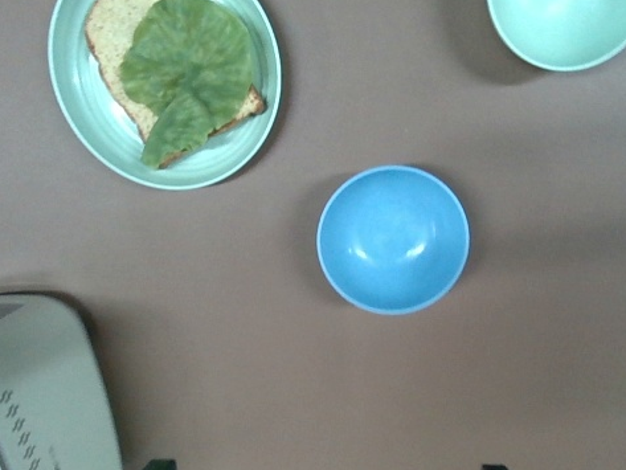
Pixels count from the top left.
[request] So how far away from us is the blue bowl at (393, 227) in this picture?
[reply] The distance from the camera to the blue bowl at (393, 227) is 50.1 cm.
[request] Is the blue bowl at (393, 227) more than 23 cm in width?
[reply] no
